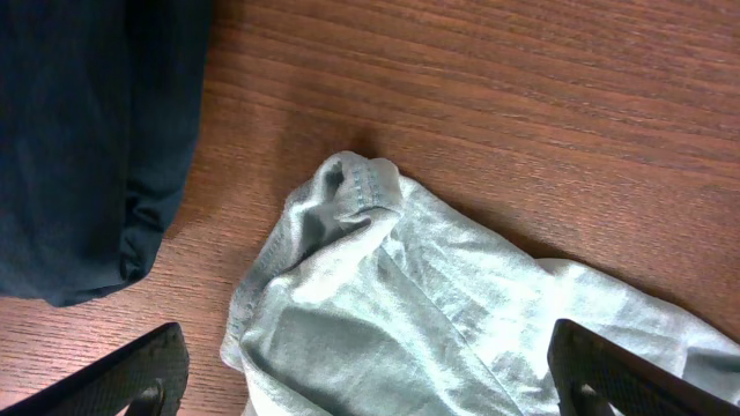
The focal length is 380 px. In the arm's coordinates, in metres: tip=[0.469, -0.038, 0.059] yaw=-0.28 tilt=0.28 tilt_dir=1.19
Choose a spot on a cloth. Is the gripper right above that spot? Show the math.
Cloth: at (394, 311)
Spot straight below the gripper: (366, 265)
Offset right in the picture: about 0.012 m
Offset up in the picture: about -0.021 m
Picture right, in the arm's axes = (cos(yaw), sin(yaw)) = (cos(-0.28), sin(-0.28)) = (0.961, -0.276)
Picture up, in the arm's axes = (-sin(yaw), cos(yaw)) = (0.276, 0.961)
Move = offset right * picture right + offset up * picture up = 0.012 * (0.961, -0.276) + (-0.021) * (0.276, 0.961) = (0.006, -0.023) m
Goal = tip + move = (0.469, -0.038) + (0.006, -0.023) = (0.475, -0.061) m
Length of the move = sqrt(0.006^2 + (-0.023)^2) = 0.024 m
Lined up (within 0.02 m)? 0.024 >= 0.02, so no
